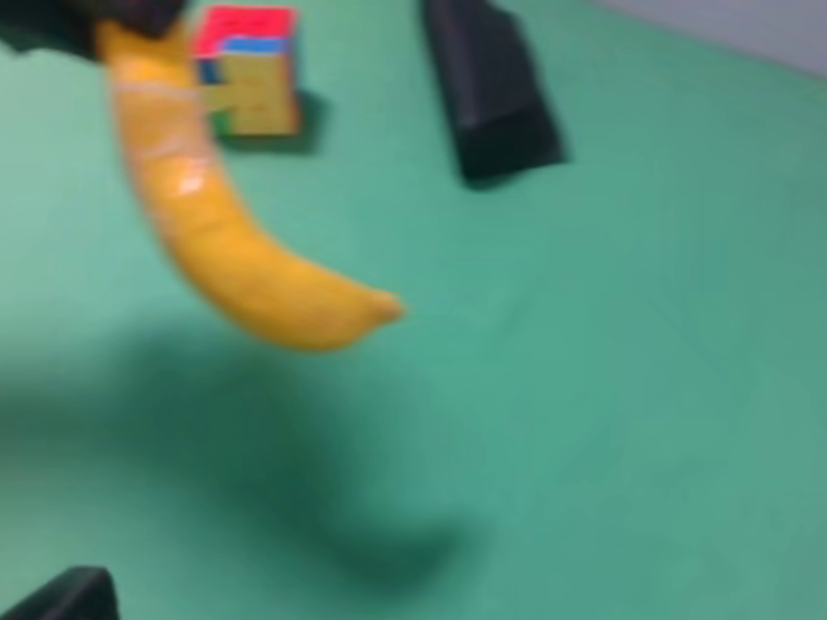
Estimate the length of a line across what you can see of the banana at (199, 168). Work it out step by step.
Real size ≈ 14.8 cm
Edge pixels: (95, 34), (337, 348)
Apparent size = √((337 − 95)² + (348 − 34)²) = 396 px
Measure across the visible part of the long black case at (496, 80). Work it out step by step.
Real size ≈ 5.9 cm
Edge pixels: (441, 95), (535, 71)
Apparent size = √((535 − 441)² + (95 − 71)²) = 97 px
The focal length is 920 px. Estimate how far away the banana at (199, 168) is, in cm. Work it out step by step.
Depth = focal length × real size ÷ apparent size = 920 × 14.8 ÷ 396 = 34.4 cm
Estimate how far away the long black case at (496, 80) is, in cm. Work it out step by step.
Depth = focal length × real size ÷ apparent size = 920 × 5.9 ÷ 97 = 56.0 cm
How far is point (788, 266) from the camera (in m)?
0.508
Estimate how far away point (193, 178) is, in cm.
33.1
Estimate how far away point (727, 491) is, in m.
0.414
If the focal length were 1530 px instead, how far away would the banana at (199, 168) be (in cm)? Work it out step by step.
Depth = focal length × real size ÷ apparent size = 1530 × 14.8 ÷ 396 = 57.2 cm
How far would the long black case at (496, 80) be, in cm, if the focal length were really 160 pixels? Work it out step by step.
Depth = focal length × real size ÷ apparent size = 160 × 5.9 ÷ 97 = 9.7 cm
